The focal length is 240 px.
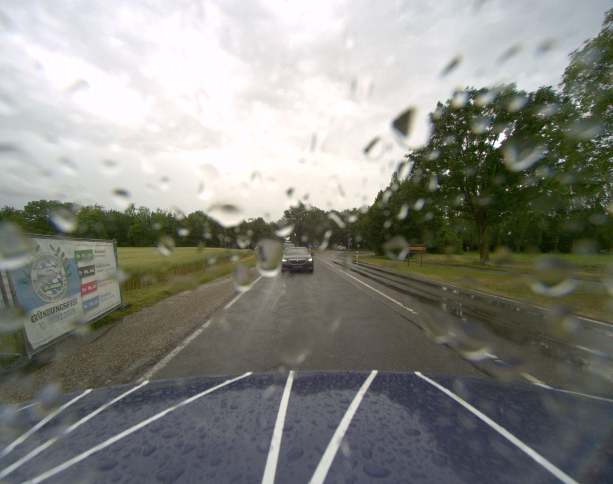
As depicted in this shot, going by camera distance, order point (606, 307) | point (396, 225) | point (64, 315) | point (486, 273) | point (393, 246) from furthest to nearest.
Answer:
point (393, 246), point (396, 225), point (486, 273), point (606, 307), point (64, 315)

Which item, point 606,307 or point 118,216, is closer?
point 606,307

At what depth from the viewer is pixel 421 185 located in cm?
2021

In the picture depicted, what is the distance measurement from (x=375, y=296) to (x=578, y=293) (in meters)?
7.72

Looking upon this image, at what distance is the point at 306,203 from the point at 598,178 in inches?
1980

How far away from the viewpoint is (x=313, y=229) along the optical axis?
58.2m

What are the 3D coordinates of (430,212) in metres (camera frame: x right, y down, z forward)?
(12.48, -2.97, 25.78)

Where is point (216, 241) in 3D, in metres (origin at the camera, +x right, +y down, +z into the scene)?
(-27.99, -0.14, 73.24)

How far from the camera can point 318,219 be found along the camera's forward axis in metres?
64.7

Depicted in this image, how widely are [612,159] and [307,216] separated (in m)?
48.6

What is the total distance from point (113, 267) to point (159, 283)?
607 cm

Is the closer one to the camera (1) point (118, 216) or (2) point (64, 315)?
(2) point (64, 315)

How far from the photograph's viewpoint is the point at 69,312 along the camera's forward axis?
13.9ft

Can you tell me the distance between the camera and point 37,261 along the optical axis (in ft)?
12.2

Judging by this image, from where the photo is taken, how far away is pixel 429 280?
491 inches

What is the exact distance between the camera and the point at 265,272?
14.9 metres

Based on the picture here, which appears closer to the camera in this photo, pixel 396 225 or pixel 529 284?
pixel 529 284

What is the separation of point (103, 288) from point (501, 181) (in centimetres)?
2384

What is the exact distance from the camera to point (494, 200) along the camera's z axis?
1944cm

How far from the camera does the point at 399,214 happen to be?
101 feet

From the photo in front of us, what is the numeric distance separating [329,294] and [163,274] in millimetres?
8992

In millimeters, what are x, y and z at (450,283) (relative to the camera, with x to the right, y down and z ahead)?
(6710, 1958, 11836)

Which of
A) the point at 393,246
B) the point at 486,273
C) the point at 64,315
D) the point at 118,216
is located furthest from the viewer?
the point at 118,216
